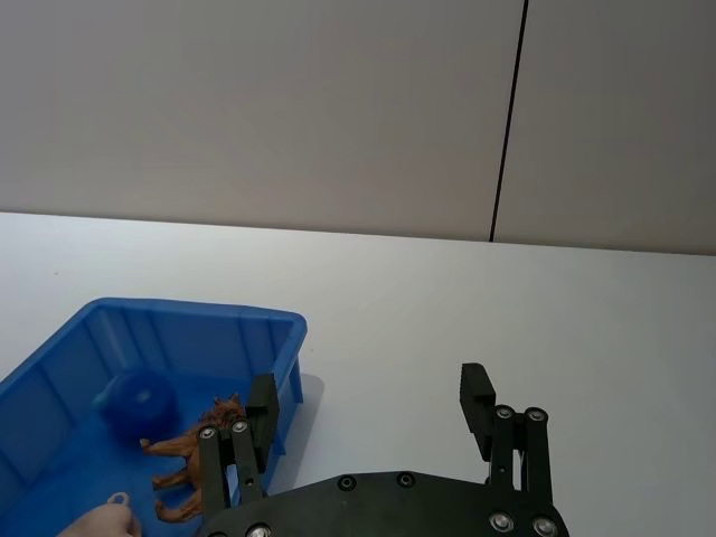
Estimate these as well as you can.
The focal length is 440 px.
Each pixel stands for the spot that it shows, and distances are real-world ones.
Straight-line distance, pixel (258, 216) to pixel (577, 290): 39 cm.
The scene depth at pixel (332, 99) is 48 cm.
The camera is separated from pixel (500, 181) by 50 cm.
